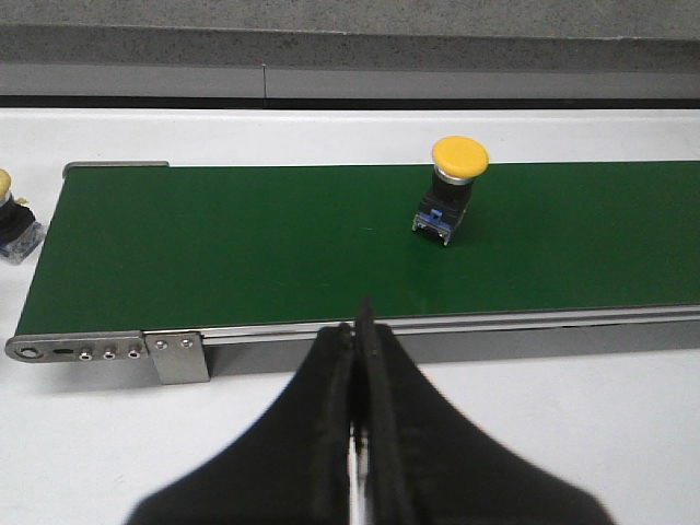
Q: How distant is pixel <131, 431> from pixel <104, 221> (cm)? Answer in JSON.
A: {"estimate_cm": 14.8}
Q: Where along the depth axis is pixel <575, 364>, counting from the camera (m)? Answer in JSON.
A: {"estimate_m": 0.427}
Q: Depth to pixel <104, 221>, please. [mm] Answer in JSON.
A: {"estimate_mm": 391}
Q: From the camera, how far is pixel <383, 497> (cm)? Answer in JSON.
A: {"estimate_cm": 6.8}
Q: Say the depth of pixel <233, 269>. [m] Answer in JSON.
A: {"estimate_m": 0.373}
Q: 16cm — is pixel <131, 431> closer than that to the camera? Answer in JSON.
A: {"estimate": false}
